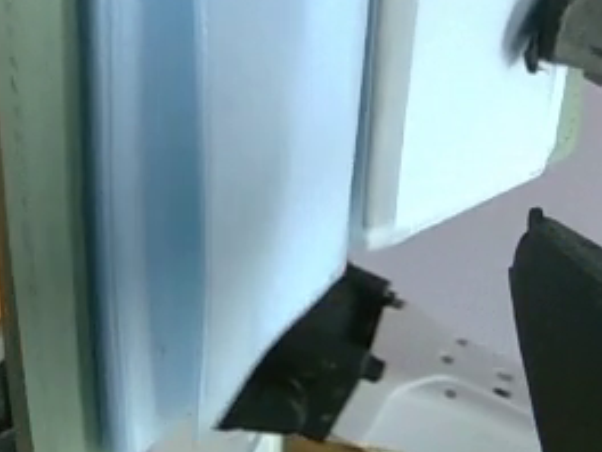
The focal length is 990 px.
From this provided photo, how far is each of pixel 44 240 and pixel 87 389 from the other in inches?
0.96

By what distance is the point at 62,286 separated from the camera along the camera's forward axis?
0.383 feet

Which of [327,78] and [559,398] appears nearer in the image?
[559,398]

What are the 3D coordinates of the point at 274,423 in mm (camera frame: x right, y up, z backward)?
(-14, -93, -485)

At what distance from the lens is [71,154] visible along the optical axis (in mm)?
110

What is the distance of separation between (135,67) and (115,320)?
0.032 meters

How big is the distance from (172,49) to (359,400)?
0.387m

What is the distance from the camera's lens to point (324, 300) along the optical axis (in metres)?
0.498

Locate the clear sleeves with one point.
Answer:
[279,21]

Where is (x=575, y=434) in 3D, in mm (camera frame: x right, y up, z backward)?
(34, -25, -127)

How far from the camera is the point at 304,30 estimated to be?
14.3cm

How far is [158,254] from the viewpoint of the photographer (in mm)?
125

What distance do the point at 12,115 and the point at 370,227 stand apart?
0.308 ft

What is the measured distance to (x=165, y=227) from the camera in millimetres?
124

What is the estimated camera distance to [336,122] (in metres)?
0.164

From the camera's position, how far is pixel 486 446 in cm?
48.7
